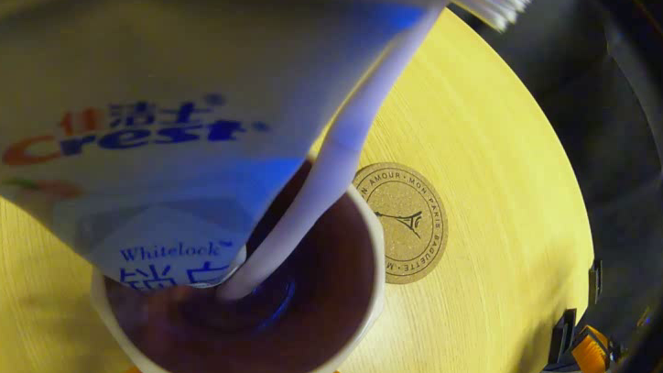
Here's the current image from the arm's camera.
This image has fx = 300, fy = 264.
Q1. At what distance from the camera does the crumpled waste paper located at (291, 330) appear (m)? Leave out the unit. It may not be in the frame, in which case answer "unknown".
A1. unknown

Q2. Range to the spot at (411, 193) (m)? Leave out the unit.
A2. 0.217

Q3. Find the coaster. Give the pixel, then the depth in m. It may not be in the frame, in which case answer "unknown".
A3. (400, 223), 0.205m

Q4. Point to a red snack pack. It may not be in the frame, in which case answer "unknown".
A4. unknown

